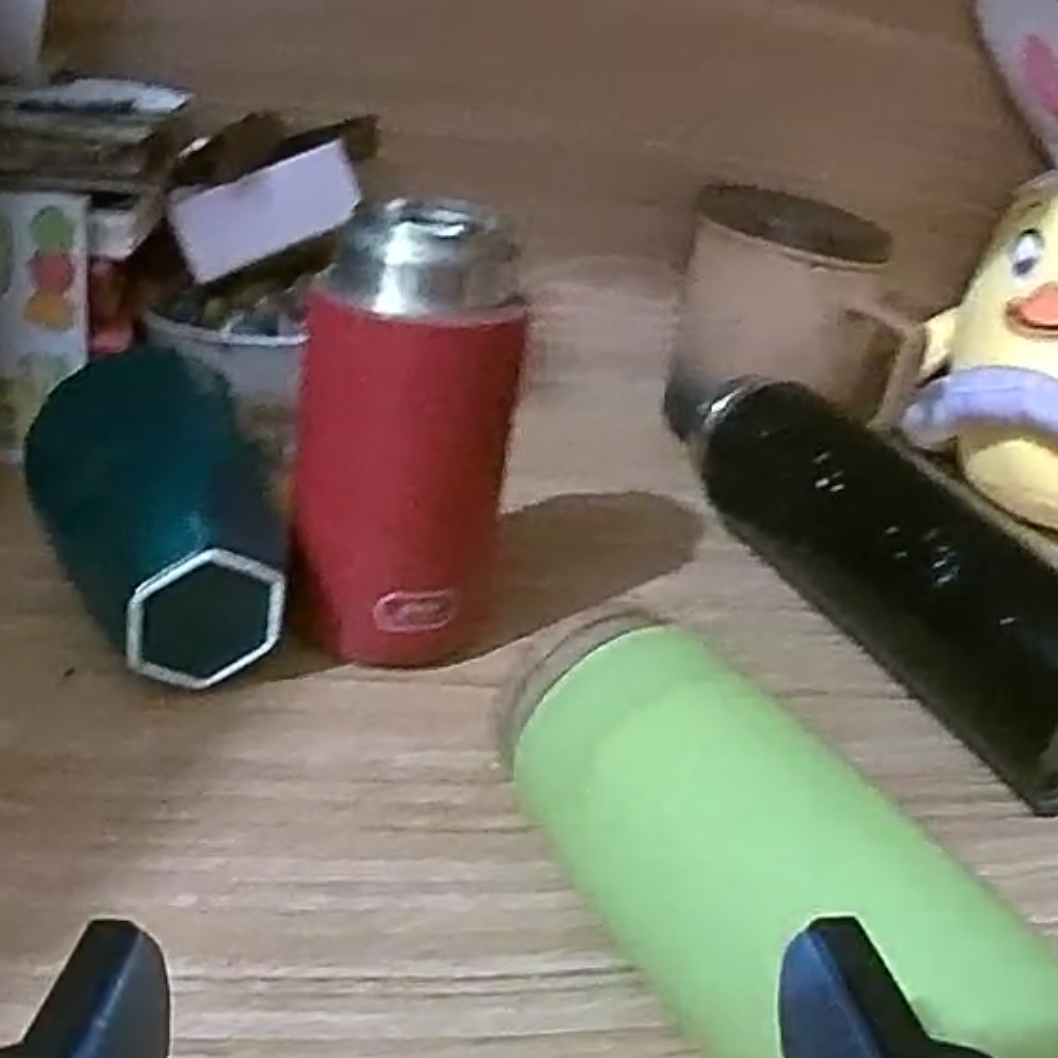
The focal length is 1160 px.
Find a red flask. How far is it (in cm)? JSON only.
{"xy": [420, 326], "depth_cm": 28.2}
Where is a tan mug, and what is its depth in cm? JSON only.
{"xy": [785, 283], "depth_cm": 45.7}
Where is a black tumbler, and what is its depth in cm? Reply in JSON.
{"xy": [1047, 682], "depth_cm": 29.6}
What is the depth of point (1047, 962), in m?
0.18
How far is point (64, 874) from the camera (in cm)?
25.1
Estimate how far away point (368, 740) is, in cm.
31.1
